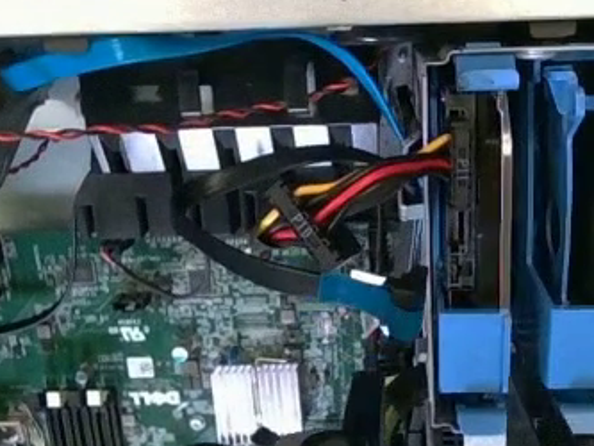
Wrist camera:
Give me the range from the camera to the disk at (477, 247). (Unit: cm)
Roughly 20.3cm.
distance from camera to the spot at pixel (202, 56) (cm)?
Somewhere near 24.6cm.
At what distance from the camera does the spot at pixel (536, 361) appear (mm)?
Roughly 218mm from the viewpoint.
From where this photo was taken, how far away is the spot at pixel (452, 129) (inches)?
About 7.3in from the camera.
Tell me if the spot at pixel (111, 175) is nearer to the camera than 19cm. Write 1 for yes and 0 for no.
0
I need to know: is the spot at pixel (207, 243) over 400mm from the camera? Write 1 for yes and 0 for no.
0
